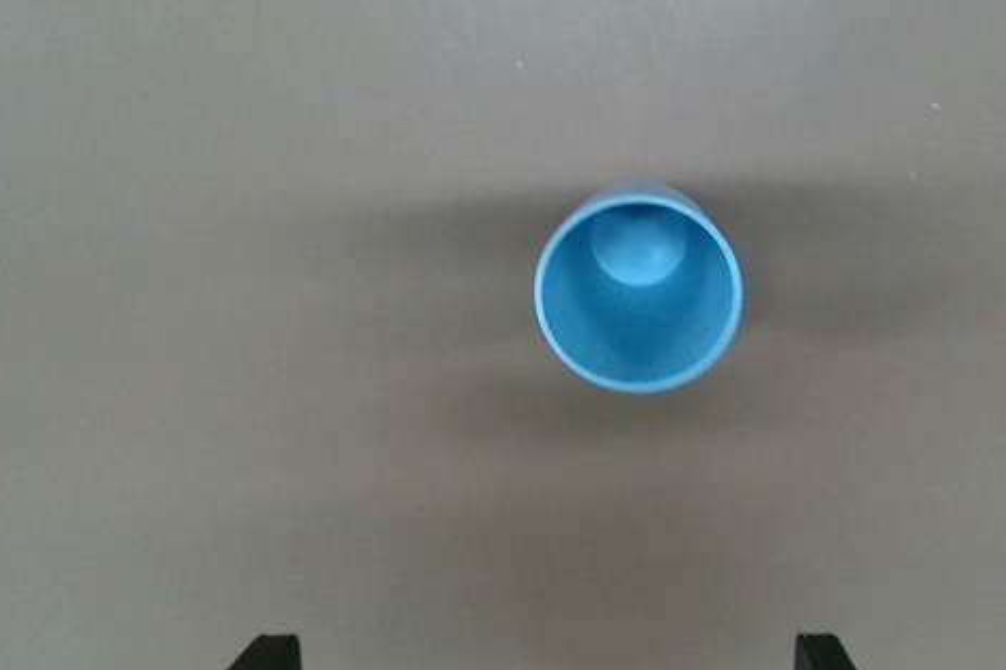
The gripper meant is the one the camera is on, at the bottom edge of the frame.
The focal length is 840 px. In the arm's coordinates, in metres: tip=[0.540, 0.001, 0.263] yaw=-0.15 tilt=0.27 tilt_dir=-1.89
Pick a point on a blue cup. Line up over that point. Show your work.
Blue cup: pixel (636, 274)
Spot straight below the gripper: (605, 273)
Offset right in the picture: about 0.015 m
Offset up in the picture: about -0.002 m
Picture right, in the arm's axes = (cos(yaw), sin(yaw)) = (cos(-0.15), sin(-0.15)) = (0.989, -0.149)
Picture up, in the arm's axes = (-sin(yaw), cos(yaw)) = (0.149, 0.989)
Move = offset right * picture right + offset up * picture up = 0.015 * (0.989, -0.149) + (-0.002) * (0.149, 0.989) = (0.015, -0.004) m
Goal = tip + move = (0.540, 0.001) + (0.015, -0.004) = (0.555, -0.003) m
Length of the move = sqrt(0.015^2 + (-0.004)^2) = 0.016 m
Lined up before the move (within 0.02 m)? 0.016 < 0.02, so yes
